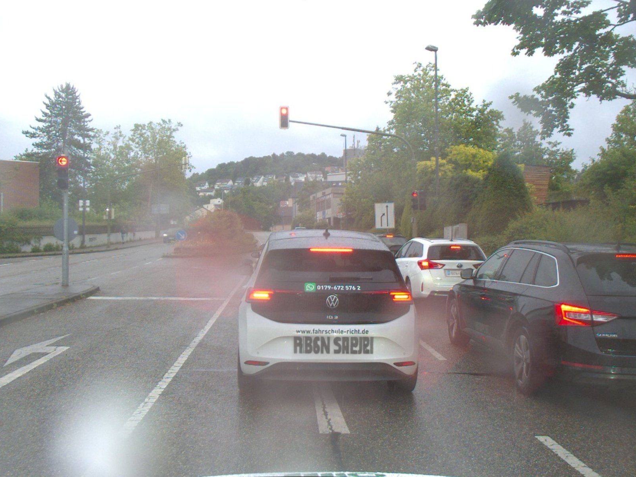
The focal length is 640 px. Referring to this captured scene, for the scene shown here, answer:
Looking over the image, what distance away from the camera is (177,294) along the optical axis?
15.7 meters

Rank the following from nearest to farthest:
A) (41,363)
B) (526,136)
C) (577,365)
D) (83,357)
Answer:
1. (577,365)
2. (41,363)
3. (83,357)
4. (526,136)

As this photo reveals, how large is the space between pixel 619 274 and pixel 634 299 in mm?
258

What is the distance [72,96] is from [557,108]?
244 ft

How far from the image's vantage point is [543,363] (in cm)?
623

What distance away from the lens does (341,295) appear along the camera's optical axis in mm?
5798

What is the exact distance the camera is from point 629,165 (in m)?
23.0

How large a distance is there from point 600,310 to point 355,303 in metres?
2.09

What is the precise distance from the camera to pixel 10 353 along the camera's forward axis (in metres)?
8.12

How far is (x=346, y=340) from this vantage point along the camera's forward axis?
18.8 feet

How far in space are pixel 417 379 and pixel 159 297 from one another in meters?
10.1

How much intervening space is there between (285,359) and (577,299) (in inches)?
103

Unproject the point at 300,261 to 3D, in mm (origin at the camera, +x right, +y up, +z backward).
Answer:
(-160, -196, -5783)

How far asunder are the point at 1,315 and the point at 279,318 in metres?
6.90

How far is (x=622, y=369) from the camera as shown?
5475 mm

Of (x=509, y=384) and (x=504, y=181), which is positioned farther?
(x=504, y=181)

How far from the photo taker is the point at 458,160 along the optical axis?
4941 cm

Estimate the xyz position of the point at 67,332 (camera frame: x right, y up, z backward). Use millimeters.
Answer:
(-3874, -1387, -9837)

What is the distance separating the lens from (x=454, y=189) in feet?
98.4

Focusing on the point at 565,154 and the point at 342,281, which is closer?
the point at 342,281

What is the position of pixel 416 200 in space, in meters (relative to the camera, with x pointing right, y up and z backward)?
(4.47, 1.64, -29.30)

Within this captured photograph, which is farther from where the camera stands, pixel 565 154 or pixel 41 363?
pixel 565 154

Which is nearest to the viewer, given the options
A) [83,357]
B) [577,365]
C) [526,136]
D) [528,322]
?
[577,365]
